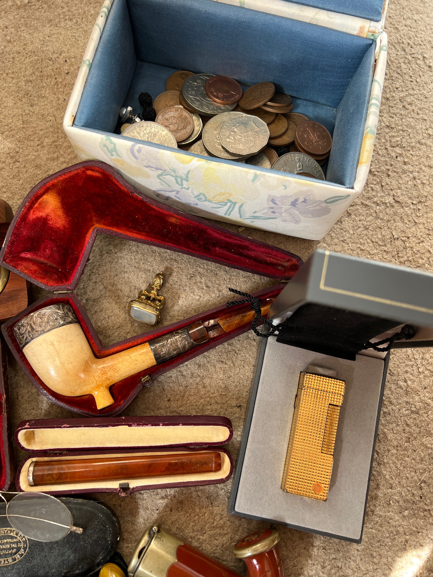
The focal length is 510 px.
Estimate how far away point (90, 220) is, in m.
0.285
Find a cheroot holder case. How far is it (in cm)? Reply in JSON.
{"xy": [124, 445], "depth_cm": 26.3}
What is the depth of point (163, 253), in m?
0.305
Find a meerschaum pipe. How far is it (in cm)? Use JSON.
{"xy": [98, 375], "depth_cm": 27.1}
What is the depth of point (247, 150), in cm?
28.2
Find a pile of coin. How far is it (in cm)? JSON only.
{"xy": [234, 124], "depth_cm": 28.6}
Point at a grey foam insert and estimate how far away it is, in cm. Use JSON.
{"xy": [277, 434], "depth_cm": 26.8}
